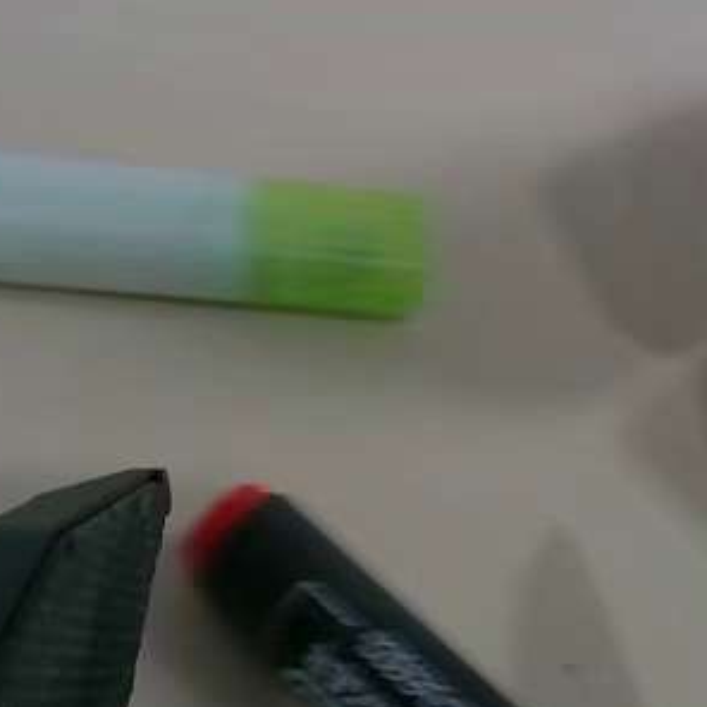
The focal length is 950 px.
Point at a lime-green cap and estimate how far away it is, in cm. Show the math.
Position in the image: (335, 249)
Edges: (252, 242), (428, 258)
Span in pixels = √((428 − 252)² + (258 − 242)²) = 177 px
True span ≈ 3.3 cm
Depth = focal length × true span ÷ span in pixels = 950 × 3.3 ÷ 177 = 17.7 cm
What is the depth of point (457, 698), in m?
0.12
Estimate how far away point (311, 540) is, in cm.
13.5
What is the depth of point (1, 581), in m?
0.07
